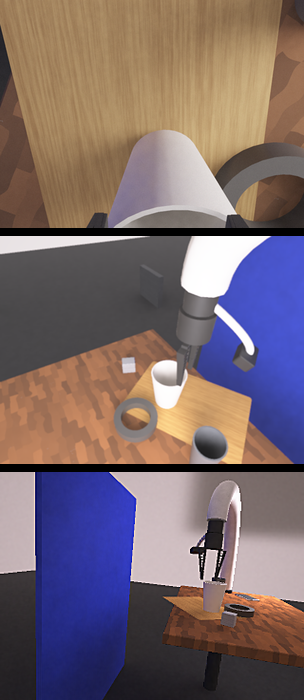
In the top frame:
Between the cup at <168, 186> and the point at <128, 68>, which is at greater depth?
the point at <128, 68>
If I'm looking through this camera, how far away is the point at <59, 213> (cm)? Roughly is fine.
28 centimeters
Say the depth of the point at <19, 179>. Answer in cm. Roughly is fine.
26 centimeters
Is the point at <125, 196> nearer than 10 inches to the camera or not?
yes
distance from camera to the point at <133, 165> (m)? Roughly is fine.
0.20 meters
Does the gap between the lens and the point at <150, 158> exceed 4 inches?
yes
